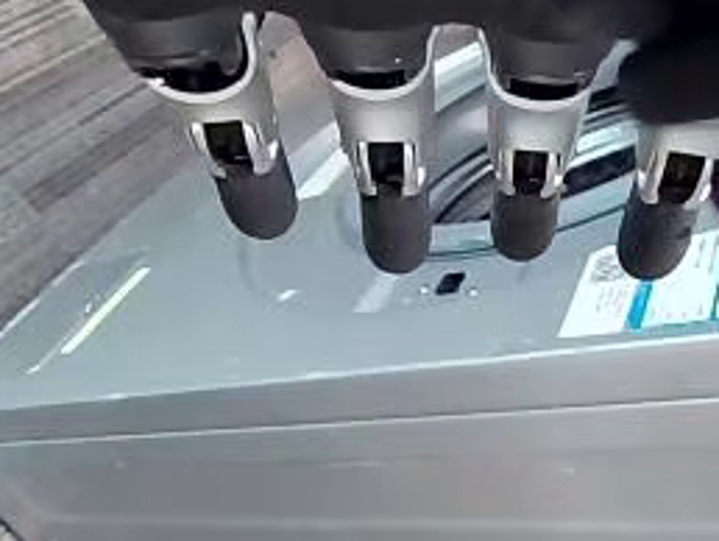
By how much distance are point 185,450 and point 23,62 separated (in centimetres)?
42.7

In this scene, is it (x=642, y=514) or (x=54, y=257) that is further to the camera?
(x=54, y=257)

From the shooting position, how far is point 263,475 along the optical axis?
18.96 inches

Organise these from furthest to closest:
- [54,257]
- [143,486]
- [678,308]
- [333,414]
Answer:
1. [54,257]
2. [143,486]
3. [333,414]
4. [678,308]

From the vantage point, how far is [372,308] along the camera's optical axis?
42.0 cm

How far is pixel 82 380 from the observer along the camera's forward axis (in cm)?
54.2

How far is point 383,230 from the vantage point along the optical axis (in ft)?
0.51

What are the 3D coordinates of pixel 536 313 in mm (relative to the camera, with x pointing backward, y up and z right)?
(-340, -18, 72)

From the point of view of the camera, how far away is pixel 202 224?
0.67 meters

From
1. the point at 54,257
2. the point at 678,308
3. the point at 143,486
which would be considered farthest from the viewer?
the point at 54,257

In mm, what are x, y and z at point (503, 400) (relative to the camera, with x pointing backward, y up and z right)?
(-355, -56, 61)

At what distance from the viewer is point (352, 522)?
47.2 cm

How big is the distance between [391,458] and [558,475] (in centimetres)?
8.8

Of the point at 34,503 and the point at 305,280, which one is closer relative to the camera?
the point at 305,280

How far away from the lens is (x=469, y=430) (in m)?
0.38

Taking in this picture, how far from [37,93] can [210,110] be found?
2.317 feet

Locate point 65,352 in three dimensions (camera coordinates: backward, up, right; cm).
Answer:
(-59.7, -5.5, -18.1)

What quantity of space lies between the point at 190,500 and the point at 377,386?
0.20 m

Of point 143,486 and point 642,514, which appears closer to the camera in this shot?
point 642,514

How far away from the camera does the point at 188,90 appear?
126 millimetres

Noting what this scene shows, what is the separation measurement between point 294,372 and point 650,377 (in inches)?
6.85

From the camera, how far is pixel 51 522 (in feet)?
2.19

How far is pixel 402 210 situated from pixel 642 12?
0.296 ft
